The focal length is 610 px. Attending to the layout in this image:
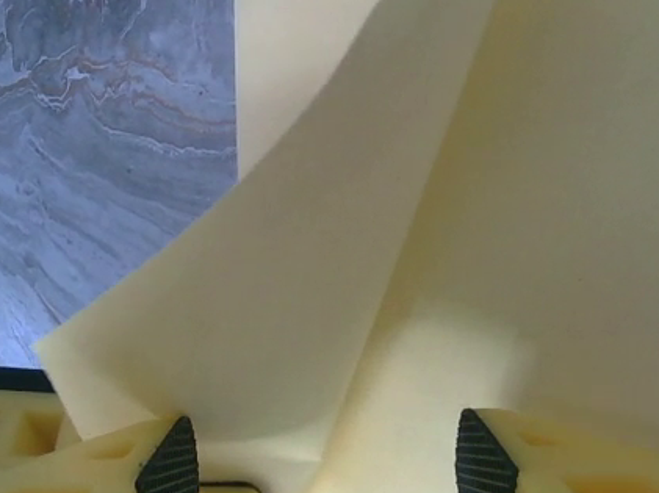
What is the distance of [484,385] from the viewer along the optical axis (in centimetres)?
10.5

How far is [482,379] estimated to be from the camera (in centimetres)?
10.5

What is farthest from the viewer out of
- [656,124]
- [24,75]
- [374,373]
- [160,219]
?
[24,75]

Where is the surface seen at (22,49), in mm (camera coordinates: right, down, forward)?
(-94, -60, 181)

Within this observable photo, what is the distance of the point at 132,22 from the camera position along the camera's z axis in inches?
5.62

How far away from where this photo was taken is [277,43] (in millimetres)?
116

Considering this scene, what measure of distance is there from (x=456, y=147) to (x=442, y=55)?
15 mm

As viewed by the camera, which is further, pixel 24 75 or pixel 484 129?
pixel 24 75

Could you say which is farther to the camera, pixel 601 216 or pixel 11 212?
pixel 11 212

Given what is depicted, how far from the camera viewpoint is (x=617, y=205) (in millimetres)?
84

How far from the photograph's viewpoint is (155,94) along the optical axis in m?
0.144

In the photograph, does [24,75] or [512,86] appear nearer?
[512,86]

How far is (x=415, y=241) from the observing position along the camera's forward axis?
10.7 centimetres

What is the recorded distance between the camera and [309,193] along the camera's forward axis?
0.315ft

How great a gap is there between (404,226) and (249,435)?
4.6cm

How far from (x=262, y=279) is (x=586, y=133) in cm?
5.3

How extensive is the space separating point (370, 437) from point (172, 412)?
42mm

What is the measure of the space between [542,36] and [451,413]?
0.065 metres

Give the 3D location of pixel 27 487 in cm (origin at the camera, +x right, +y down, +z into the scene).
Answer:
(-3.5, 2.8, 7.1)

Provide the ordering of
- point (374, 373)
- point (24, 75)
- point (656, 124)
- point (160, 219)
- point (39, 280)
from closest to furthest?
point (656, 124) → point (374, 373) → point (160, 219) → point (24, 75) → point (39, 280)

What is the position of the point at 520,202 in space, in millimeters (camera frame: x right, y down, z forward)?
(29, -7, 93)

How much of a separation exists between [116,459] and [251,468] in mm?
41

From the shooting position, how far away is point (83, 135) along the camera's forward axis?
0.169m
